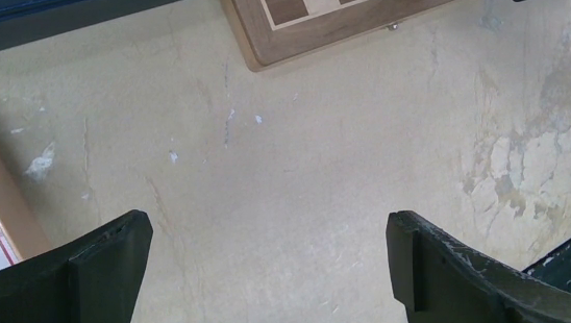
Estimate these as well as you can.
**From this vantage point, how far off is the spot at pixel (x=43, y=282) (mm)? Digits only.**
87

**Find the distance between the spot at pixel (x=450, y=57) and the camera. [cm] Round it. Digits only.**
43

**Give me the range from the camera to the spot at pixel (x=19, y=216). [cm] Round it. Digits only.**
27

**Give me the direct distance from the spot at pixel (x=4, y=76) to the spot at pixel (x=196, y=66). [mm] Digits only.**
125

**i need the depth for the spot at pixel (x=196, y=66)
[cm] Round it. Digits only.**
34

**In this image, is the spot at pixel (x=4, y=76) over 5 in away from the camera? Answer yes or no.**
Yes

